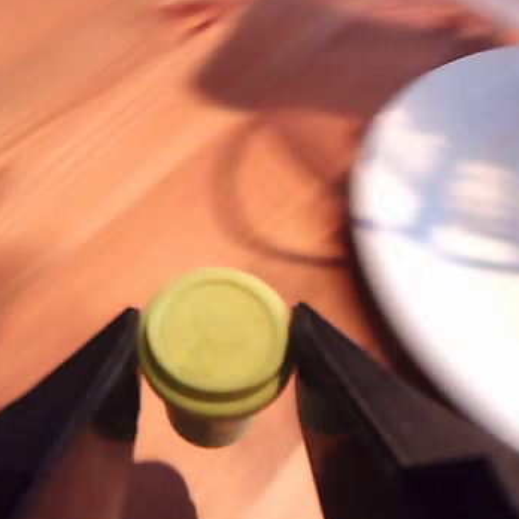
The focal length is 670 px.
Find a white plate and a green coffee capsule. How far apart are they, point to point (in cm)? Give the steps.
White plate: at (516, 260), depth: about 22.6 cm
Green coffee capsule: at (214, 346), depth: about 12.2 cm
Offset across the image: about 10.3 cm
Depth offset = 22.6 - 12.2 = 10.4 cm
Distance = sqrt(offset across the image^2 + depth offset^2) = sqrt(10.3^2 + 10.4^2) = 14.6 cm
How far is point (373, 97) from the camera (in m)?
0.29
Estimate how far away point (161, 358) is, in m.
0.12
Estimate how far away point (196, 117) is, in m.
0.28
